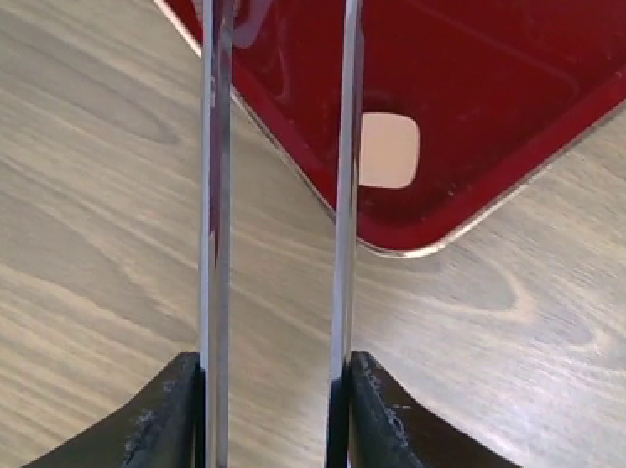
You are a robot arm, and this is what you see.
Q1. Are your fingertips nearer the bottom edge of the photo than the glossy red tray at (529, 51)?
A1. yes

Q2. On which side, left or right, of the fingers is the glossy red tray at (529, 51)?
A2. right

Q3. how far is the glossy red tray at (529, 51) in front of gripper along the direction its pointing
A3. about 0.144 m

